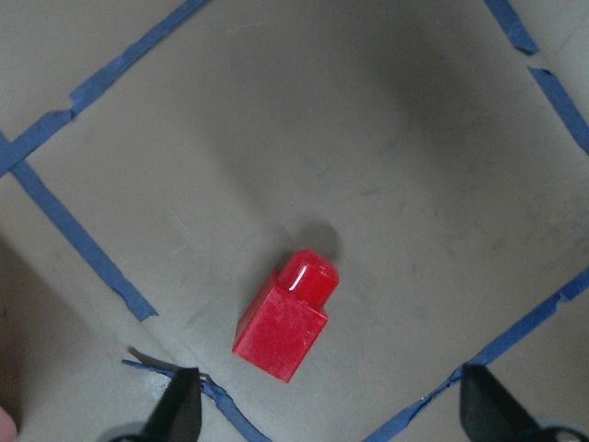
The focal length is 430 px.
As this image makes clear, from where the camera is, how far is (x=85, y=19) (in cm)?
20.2

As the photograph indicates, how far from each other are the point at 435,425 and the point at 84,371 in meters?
0.196

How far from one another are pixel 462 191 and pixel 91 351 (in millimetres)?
212

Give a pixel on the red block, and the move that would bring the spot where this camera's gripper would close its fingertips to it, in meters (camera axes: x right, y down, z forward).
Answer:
(286,321), offset (-0.016, -0.011, 0.036)

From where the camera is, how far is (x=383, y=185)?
22.3 centimetres

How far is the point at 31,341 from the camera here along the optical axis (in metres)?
0.221

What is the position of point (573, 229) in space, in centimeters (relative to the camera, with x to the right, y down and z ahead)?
(15.2, 0.5, 23.4)

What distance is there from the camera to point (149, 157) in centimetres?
21.3

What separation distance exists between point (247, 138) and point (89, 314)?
0.122m

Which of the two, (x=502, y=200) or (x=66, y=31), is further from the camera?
(x=502, y=200)

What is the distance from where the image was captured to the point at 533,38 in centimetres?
21.8

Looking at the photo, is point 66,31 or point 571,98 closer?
point 66,31

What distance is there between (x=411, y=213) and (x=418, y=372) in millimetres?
90

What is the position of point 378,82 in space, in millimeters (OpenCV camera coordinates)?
(41, -70, 216)

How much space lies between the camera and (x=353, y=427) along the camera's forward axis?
240 mm

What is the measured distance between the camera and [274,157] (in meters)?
0.217

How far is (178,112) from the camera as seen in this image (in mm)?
211
